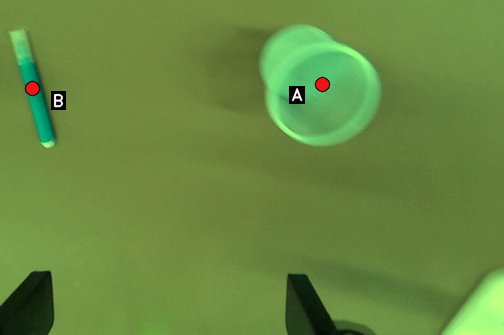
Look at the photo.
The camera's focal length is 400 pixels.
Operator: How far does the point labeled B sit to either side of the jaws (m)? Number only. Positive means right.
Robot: -0.169
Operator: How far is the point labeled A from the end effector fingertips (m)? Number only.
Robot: 0.317
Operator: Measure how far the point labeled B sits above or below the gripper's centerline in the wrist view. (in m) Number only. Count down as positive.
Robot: -0.083
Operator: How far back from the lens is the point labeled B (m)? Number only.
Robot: 0.429
